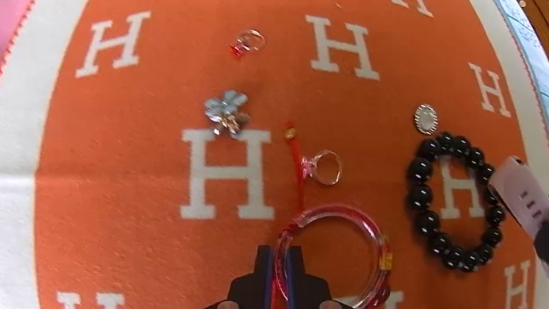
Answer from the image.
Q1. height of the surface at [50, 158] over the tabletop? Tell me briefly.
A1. Relative to the tabletop, the height of the surface at [50, 158] is 0.000 metres.

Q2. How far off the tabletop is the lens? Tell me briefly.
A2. The lens's height over the tabletop is 0.134 metres.

